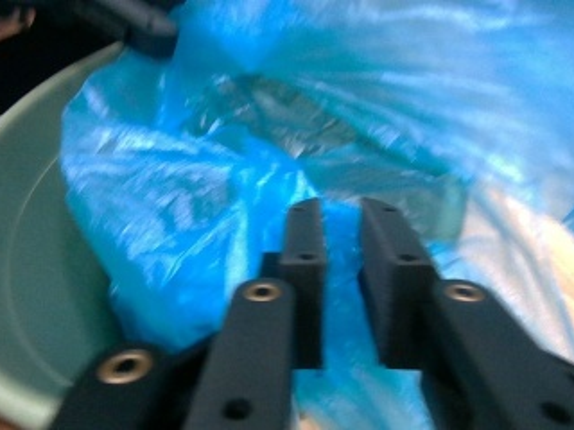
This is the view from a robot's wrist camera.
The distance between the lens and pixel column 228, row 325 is 2.4 inches.
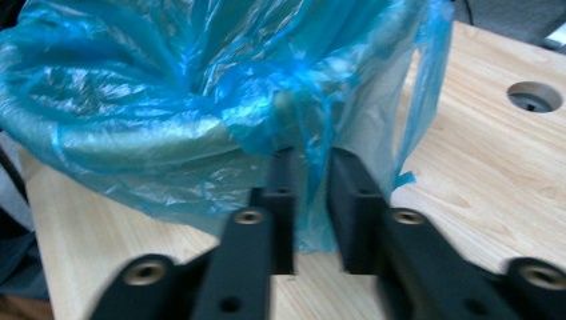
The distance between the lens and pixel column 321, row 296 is 9.4 inches.
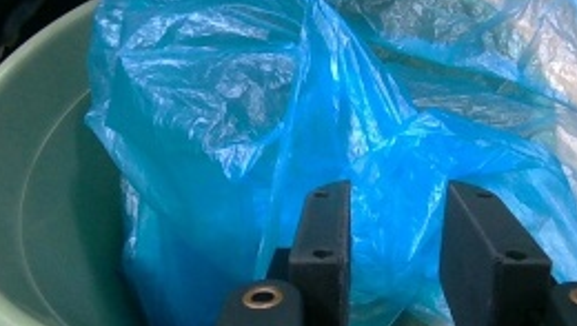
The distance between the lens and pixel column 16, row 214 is 7.6 inches.
